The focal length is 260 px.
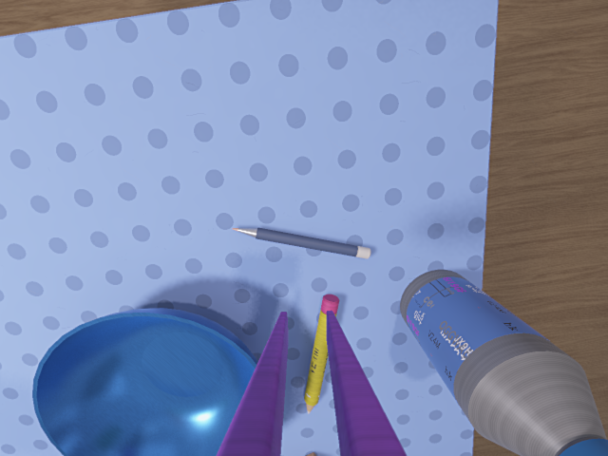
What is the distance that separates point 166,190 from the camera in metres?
0.206

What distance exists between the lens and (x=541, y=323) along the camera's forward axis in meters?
1.206

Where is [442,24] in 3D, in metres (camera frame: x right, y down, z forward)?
(0.095, -0.141, 0.180)

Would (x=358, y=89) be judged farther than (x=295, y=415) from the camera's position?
No

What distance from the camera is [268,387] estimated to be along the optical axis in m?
0.066

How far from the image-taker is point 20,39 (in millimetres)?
175

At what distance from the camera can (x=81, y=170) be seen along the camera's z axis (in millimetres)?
200

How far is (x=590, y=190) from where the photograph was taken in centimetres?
103.6

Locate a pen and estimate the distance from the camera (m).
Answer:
(306, 241), 0.212 m

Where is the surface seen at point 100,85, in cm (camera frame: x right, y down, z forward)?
(-14.4, -10.0, 18.4)

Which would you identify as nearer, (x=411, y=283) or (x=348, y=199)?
(x=348, y=199)

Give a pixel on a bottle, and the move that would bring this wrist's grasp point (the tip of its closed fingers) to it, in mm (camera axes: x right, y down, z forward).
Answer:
(503, 370), offset (103, 34, 29)

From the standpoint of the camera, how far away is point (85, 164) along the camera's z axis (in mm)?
199

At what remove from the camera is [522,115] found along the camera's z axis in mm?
950

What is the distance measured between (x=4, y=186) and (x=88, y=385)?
0.575 feet

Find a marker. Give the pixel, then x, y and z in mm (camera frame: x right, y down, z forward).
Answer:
[319,353], at (14, 114, 236)

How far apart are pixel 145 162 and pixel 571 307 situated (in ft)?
5.610

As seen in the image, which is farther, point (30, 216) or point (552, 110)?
point (552, 110)

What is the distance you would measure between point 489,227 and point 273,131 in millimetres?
1171

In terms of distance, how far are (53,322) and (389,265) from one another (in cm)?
30.6

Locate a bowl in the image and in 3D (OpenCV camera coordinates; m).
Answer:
[142,385], at (-0.156, 0.151, 0.251)
